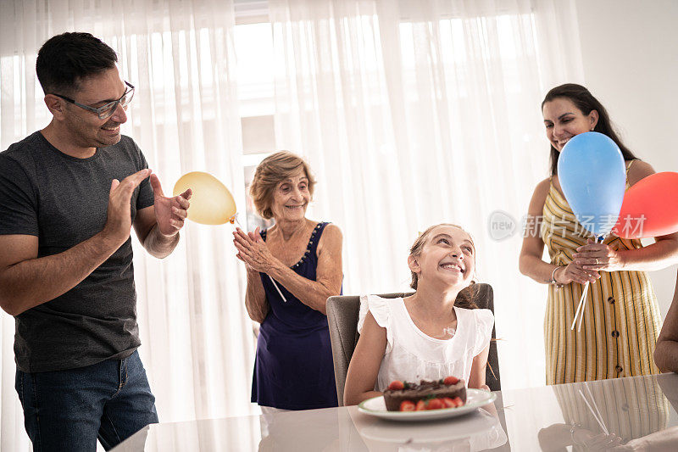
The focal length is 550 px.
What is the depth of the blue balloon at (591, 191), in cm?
173.0
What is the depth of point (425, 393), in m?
1.035
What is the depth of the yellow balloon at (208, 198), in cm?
217.6
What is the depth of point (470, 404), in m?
0.996
